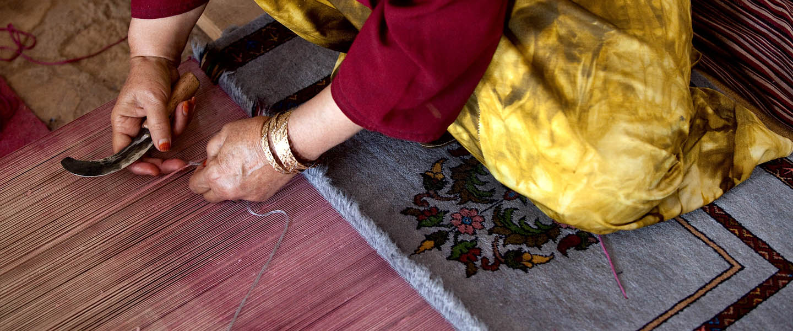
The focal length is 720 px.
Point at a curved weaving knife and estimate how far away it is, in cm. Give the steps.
Location: (136, 142)
Opposite edges: (79, 175), (196, 85)
Apparent size = sqrt((196 - 79)^2 + (175 - 85)^2) = 148 px
True size ≈ 17.3 cm
Distance from the camera = focal length * true size / apparent size = 720 * 17.3 / 148 = 84.2 cm
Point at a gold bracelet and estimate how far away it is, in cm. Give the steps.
Location: (286, 145)
Opposite edges: (278, 117), (293, 172)
Apparent size = sqrt((293 - 278)^2 + (172 - 117)^2) = 57 px
True size ≈ 5.9 cm
Distance from the camera = focal length * true size / apparent size = 720 * 5.9 / 57 = 74.5 cm
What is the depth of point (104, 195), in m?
0.848
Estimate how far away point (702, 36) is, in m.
0.937
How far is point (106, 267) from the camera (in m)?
0.788
